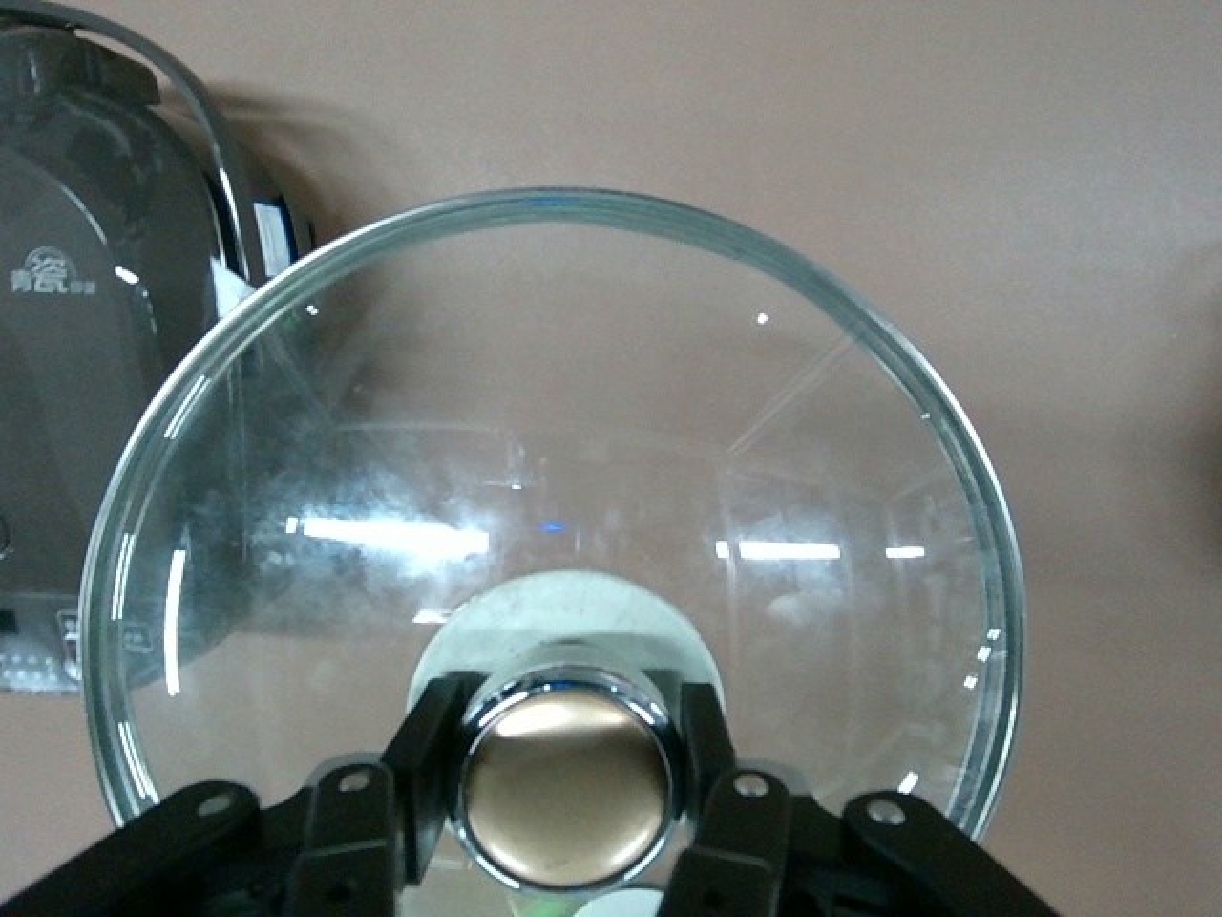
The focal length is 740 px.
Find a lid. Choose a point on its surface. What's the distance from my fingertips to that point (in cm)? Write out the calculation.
Where the fingertips would meet: pixel (570, 746), depth: about 16.4 cm
Lid: pixel (860, 581), depth: about 21.9 cm
Forward = object depth - fingertip depth = 21.9 - 16.4 = 5.5 cm
Right of the fingertips: about 8.3 cm
Down from the fingertips: about -2.8 cm
Distance = sqrt(forward^2 + right^2 + down^2) = sqrt(5.5^2 + 8.3^2 + (-2.8)^2) = 10.3 cm
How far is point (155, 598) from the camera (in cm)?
19.5
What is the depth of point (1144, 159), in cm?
49.6
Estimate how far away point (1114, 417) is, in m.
0.533
